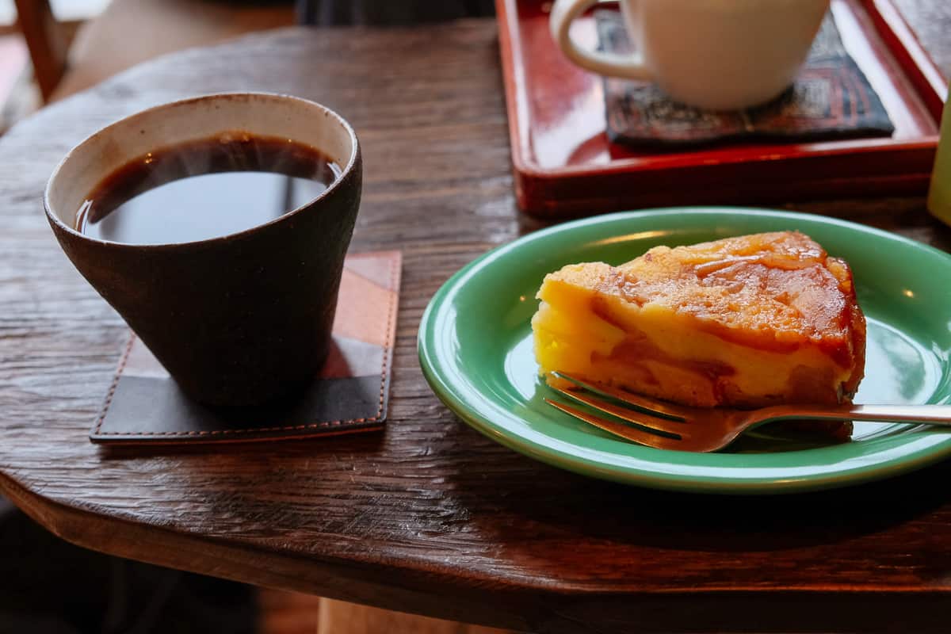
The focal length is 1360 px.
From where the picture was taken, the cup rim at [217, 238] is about 0.347 meters away.
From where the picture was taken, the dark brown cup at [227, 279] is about 0.357 meters away.
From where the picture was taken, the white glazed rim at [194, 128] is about 0.414 meters away.
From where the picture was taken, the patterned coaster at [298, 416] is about 0.390 meters away.
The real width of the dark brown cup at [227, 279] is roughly 0.086 meters.
